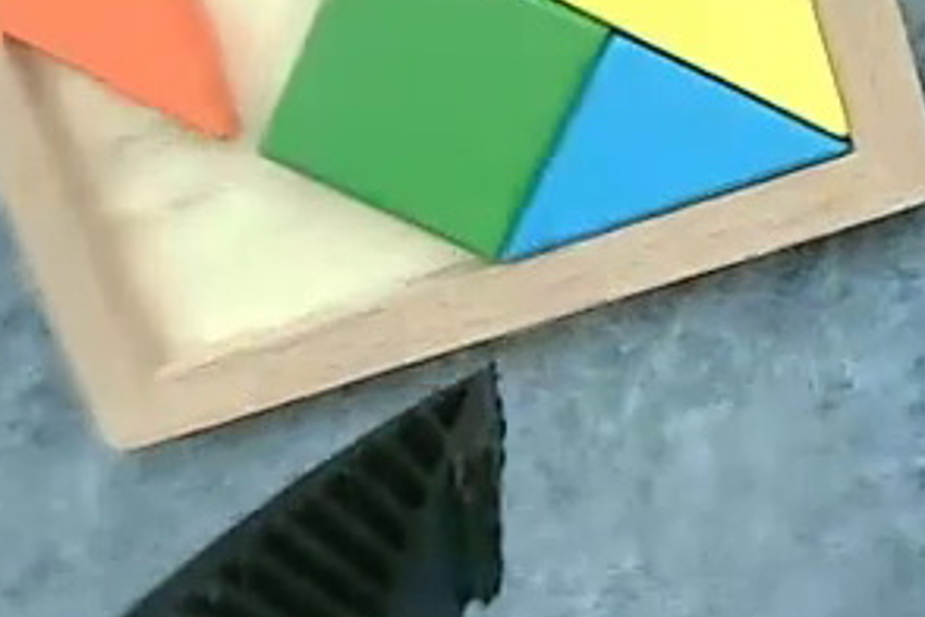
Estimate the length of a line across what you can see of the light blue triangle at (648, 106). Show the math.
True size ≈ 2.3 cm
Edge pixels: (627, 38), (678, 204)
Apparent size = √((678 - 627)² + (204 - 38)²) = 174 px
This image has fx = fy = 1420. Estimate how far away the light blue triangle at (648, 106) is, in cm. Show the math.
Depth = focal length × true size / apparent size = 1420 × 2.3 / 174 = 18.8 cm
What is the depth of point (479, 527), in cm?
12.2
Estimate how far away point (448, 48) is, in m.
0.183
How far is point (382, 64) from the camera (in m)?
0.184
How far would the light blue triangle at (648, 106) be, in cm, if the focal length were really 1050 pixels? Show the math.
Depth = focal length × true size / apparent size = 1050 × 2.3 / 174 = 13.9 cm
